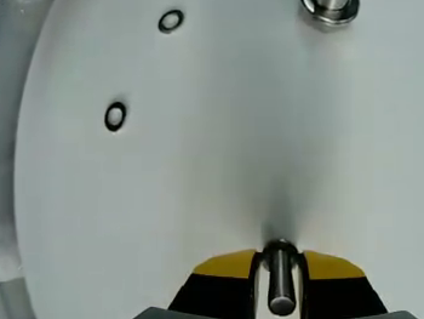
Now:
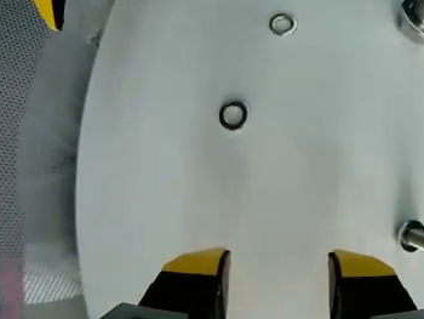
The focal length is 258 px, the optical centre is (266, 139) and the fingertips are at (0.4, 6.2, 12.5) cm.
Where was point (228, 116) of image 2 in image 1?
[111, 117]
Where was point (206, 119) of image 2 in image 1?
[94, 121]
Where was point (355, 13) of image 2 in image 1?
[251, 3]
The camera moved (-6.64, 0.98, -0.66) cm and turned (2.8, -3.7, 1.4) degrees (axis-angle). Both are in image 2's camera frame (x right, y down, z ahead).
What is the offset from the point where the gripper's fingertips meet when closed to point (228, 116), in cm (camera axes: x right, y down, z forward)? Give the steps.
Match in image 1: (111, 117)
Lens distortion: too large to triangulate
Estimated depth ~ 15.8 cm
Right of the camera = (x - centre x) * depth / focal length = (228 - 266) * 15.8 / 258 = -2.3 cm
Down from the camera = (y - centre y) * depth / focal length = (116 - 139) * 15.8 / 258 = -1.4 cm
From the fingertips = (right, down, depth) - fingertips = (-2.3, -1.4, 15.8) - (0.4, 6.2, 12.5) = (-2.7, -7.6, 3.3) cm
Between the fingers? no
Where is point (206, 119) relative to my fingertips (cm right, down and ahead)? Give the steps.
Match in image 1: (94, 121)
Lens distortion: too large to triangulate
Estimated depth ~ 15.9 cm
Right of the camera = (x - centre x) * depth / focal length = (206 - 266) * 15.9 / 258 = -3.7 cm
Down from the camera = (y - centre y) * depth / focal length = (119 - 139) * 15.9 / 258 = -1.2 cm
From the fingertips = (right, down, depth) - fingertips = (-3.7, -1.2, 15.9) - (0.4, 6.2, 12.5) = (-4.1, -7.4, 3.4) cm
Between the fingers? no
